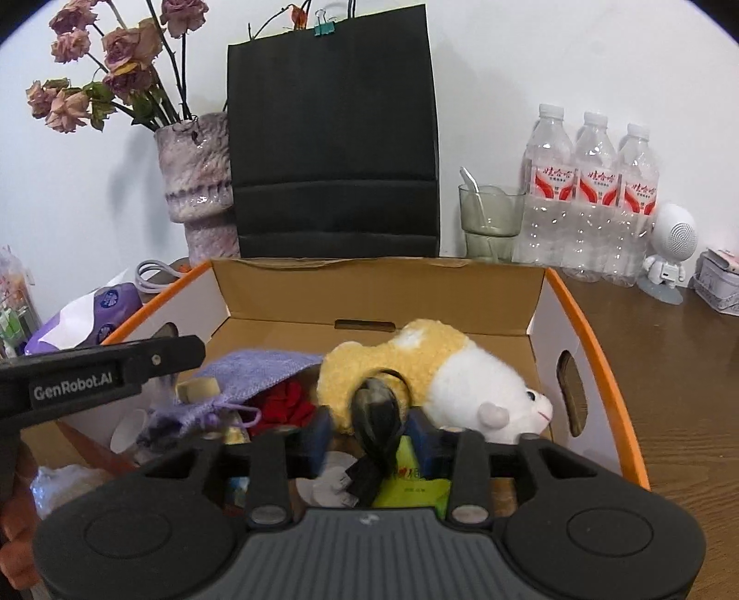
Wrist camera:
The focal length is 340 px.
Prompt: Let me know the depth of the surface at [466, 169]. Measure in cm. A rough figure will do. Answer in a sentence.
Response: I'd estimate 41 centimetres.

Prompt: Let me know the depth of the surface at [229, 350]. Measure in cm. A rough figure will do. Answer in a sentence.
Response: I'd estimate 31 centimetres.

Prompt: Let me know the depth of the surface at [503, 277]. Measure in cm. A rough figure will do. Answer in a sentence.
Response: I'd estimate 27 centimetres.

